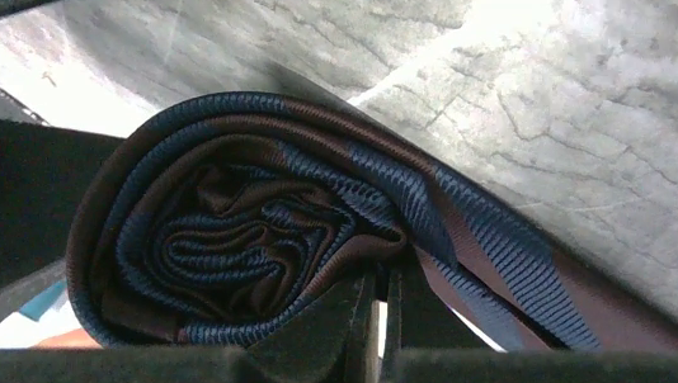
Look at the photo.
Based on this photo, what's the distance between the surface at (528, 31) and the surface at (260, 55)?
Roughly 6.7 centimetres
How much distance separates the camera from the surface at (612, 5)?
Roughly 5.7 centimetres
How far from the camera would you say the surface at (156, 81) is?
Roughly 18.0 centimetres
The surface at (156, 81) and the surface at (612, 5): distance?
Roughly 15.0 centimetres
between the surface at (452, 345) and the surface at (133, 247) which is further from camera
The surface at (133, 247)
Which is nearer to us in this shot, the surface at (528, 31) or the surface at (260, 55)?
The surface at (528, 31)
